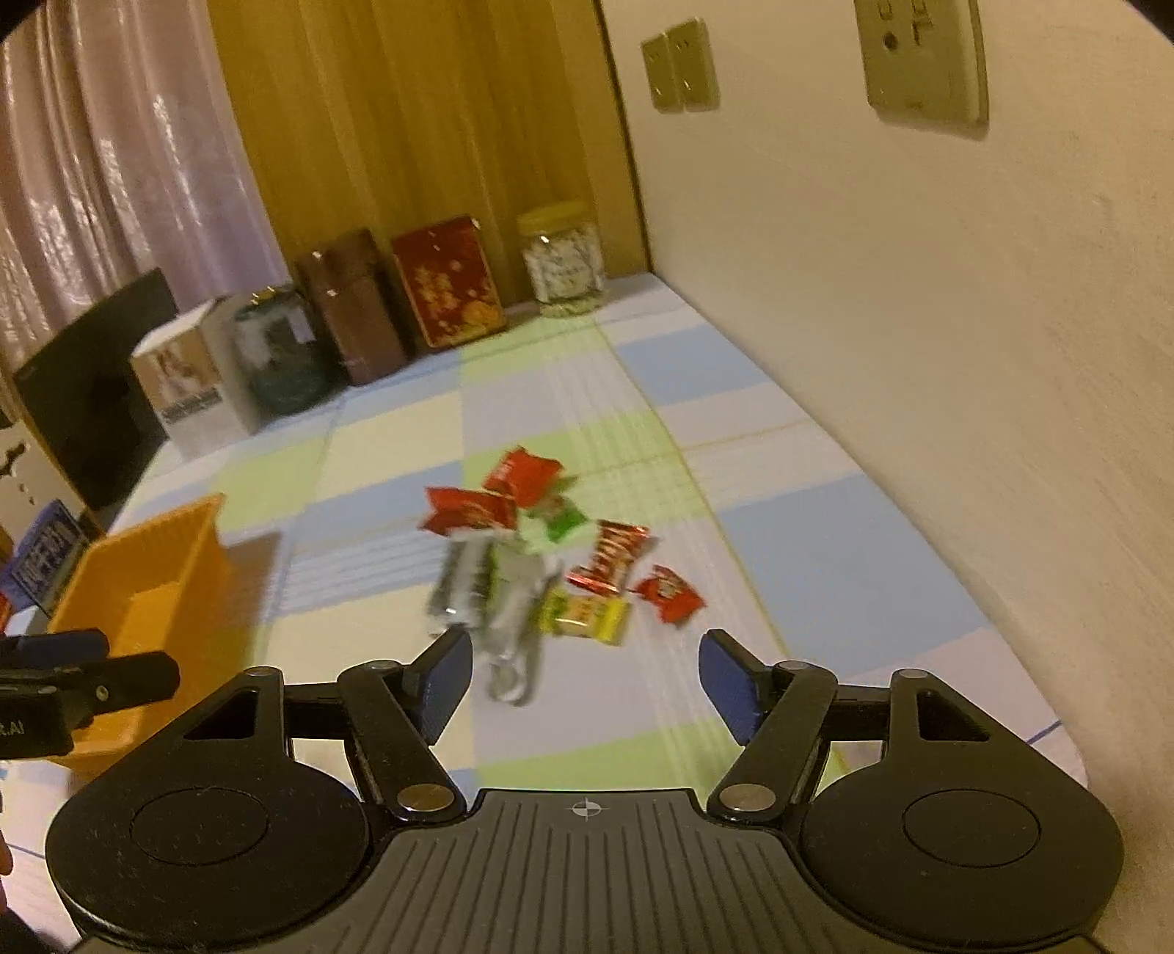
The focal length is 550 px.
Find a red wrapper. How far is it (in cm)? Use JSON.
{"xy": [674, 597], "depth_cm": 31.3}
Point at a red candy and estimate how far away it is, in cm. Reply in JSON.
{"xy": [523, 475], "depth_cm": 41.4}
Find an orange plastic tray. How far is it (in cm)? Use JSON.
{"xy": [152, 584], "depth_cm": 44.4}
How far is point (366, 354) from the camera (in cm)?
66.1
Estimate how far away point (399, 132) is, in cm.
57.3
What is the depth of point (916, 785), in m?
0.05
